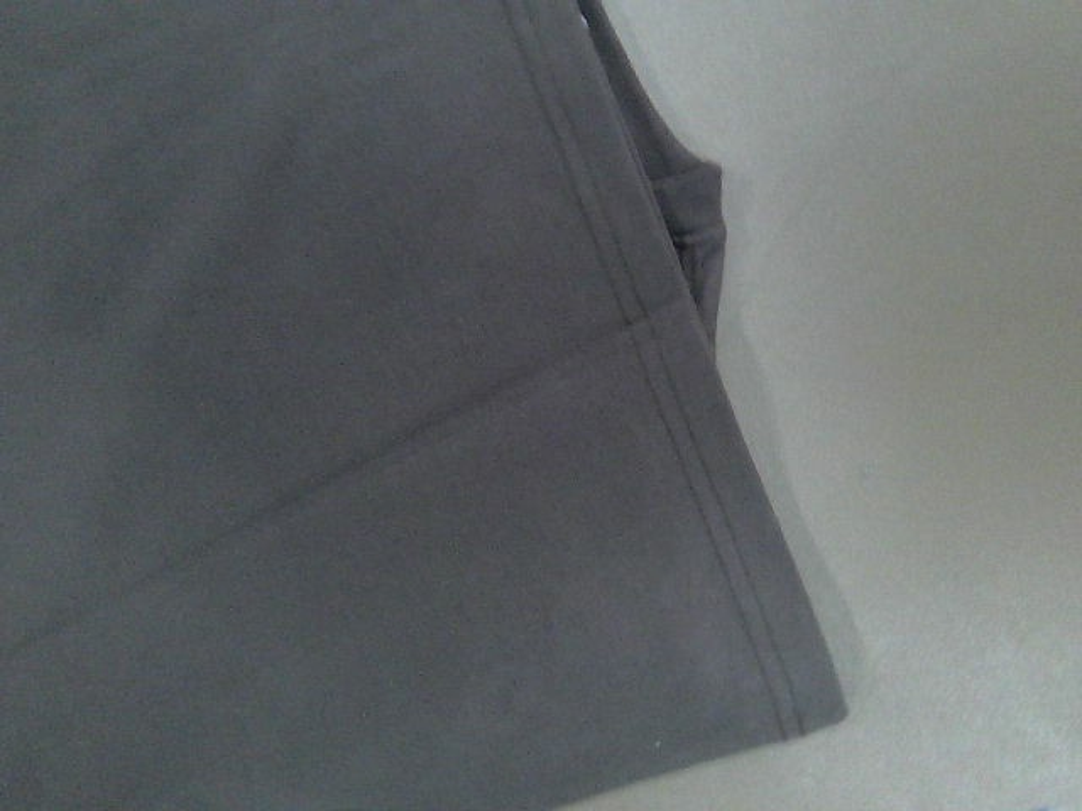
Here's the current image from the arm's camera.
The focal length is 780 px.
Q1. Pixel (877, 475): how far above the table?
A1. 0.0 cm

